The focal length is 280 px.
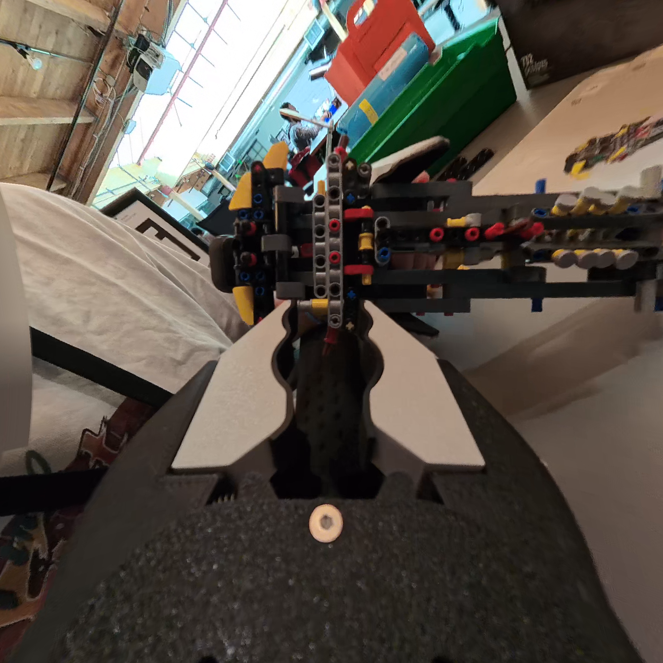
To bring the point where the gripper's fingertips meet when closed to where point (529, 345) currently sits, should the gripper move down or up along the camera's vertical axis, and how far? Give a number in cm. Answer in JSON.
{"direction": "down", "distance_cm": 2.5}

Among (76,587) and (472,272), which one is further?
(472,272)

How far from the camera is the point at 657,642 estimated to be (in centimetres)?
10.5

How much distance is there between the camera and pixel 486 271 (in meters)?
0.148

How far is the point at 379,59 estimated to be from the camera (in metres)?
1.072

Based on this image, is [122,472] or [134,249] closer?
[122,472]

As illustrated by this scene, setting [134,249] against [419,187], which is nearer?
[419,187]

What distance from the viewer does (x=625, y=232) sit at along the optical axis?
136 millimetres

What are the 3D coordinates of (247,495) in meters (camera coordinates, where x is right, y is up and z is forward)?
(-0.017, -0.033, 0.057)

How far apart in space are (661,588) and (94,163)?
6246 millimetres

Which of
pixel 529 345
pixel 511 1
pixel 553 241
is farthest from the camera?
pixel 511 1

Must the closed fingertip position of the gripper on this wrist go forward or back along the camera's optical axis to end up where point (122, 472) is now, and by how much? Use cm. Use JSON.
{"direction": "back", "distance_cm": 9.1}

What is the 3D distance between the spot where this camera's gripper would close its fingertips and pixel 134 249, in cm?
30.3

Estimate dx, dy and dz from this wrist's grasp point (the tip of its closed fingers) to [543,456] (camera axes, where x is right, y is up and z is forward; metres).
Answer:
(0.123, -0.087, 0.008)

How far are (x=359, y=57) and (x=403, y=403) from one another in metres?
1.452

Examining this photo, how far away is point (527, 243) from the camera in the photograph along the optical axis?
0.135 m

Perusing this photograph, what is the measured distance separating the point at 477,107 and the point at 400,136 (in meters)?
0.116

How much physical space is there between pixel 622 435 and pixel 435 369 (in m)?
0.133

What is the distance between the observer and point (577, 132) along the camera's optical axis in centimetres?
28.5

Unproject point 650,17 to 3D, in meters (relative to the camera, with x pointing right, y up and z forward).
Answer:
(0.299, 0.294, 0.260)

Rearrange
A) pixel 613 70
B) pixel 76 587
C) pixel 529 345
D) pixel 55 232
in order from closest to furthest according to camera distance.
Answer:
pixel 76 587
pixel 529 345
pixel 55 232
pixel 613 70

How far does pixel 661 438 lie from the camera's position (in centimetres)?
13.2

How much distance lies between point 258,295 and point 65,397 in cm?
18.7

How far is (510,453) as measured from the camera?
2.57 inches

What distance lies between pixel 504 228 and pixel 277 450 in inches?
5.61

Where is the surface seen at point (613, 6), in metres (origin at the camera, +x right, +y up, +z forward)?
(0.277, 0.319, 0.273)

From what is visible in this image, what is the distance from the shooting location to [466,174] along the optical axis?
15.43 inches
